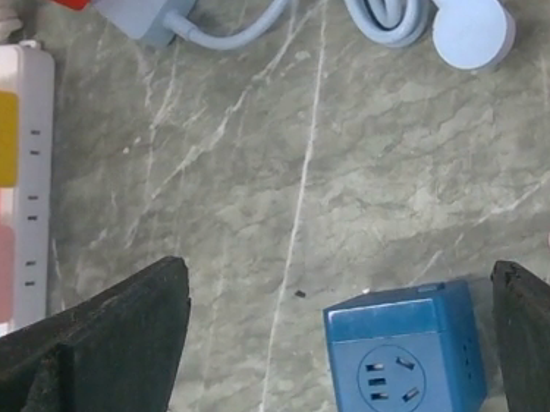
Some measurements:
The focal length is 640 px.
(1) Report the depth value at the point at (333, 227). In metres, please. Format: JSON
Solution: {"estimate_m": 0.353}
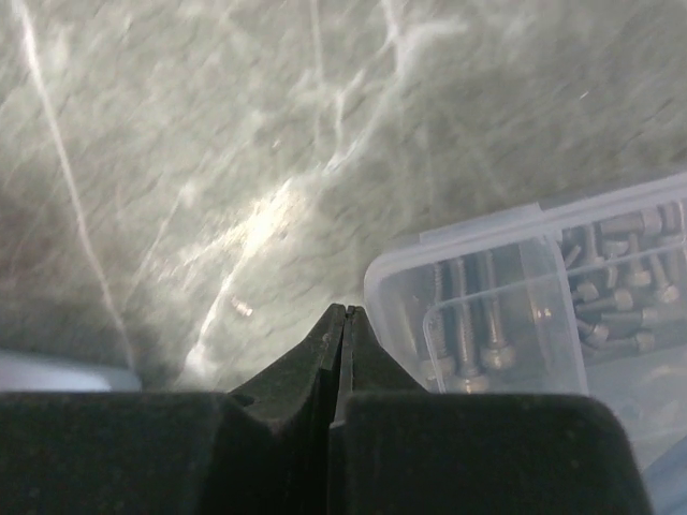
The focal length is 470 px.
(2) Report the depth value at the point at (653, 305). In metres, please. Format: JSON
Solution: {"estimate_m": 0.153}
